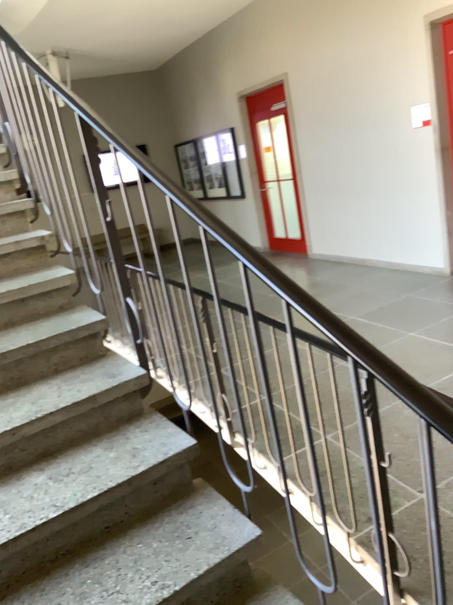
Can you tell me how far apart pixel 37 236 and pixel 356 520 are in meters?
1.92

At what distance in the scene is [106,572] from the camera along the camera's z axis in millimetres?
1344

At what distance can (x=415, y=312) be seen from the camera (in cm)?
433

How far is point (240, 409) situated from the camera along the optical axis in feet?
10.5

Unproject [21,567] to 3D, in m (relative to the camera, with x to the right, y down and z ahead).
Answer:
(-0.56, 0.74, 1.38)

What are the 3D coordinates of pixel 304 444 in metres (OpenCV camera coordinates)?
(0.30, 0.57, 1.95)

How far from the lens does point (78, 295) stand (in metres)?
2.27

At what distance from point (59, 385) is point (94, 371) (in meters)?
0.14

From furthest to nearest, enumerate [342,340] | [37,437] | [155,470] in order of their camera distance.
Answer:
[37,437], [155,470], [342,340]

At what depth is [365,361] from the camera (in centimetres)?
94

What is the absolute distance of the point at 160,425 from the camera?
1.75m

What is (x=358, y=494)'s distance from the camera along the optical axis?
1978mm

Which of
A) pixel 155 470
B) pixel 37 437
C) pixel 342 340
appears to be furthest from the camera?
pixel 37 437

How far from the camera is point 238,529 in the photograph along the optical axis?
139 centimetres

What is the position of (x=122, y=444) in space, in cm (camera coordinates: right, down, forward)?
(-33, 48, 165)

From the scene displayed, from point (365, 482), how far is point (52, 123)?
1.80 m

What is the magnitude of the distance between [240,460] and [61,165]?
6.50ft

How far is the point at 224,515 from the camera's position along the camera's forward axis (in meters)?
1.46

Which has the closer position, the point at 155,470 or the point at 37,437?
the point at 155,470

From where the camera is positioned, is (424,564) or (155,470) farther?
(424,564)

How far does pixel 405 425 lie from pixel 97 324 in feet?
5.45

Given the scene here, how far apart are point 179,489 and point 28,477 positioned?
0.46m

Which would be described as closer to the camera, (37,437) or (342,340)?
(342,340)
